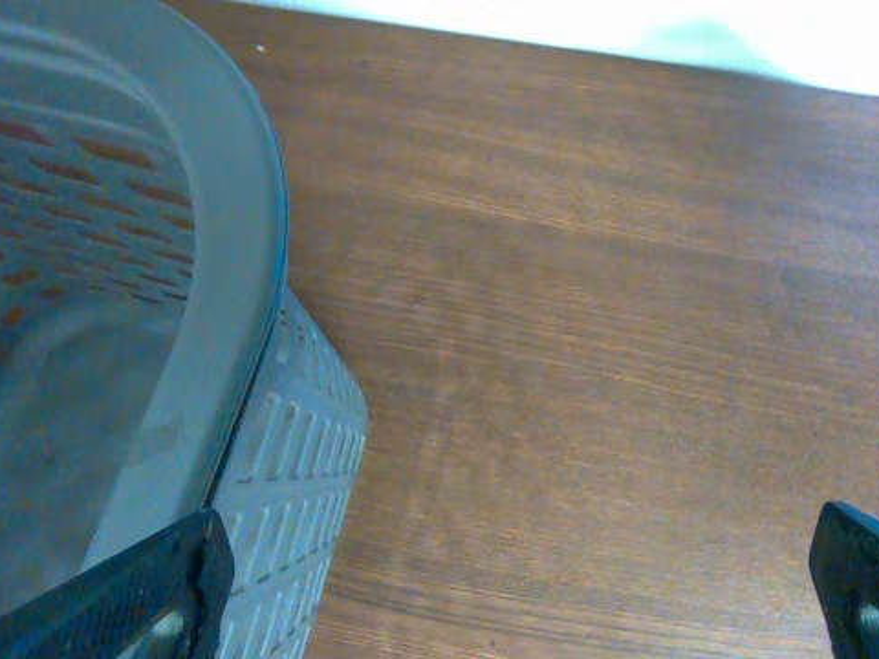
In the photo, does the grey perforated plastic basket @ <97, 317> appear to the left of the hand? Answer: Yes.
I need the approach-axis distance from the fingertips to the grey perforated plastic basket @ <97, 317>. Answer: 279 mm forward.
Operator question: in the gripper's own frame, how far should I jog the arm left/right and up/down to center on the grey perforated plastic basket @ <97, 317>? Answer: 281 mm left and 90 mm down.
